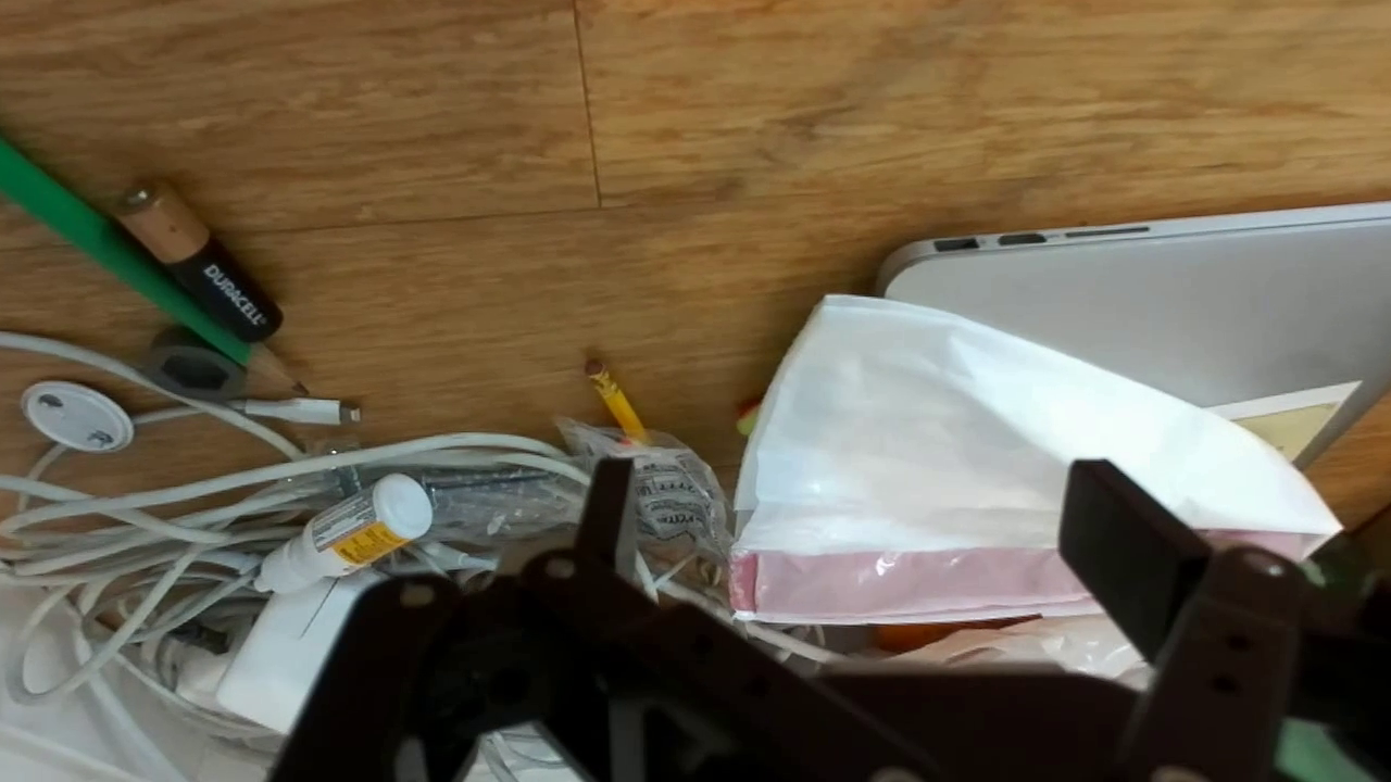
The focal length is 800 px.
Compared with the green pencil @ [84, 226], the white bottle sits to the right in the photo.
In this photo, the way the white bottle must go, left or right, to reach the yellow pencil @ [596, 370] is right.
The way the white bottle must go, vertically in the frame, to land at the yellow pencil @ [596, 370] is up.
The vertical direction in the picture that takes the white bottle to the green pencil @ [84, 226] is up.
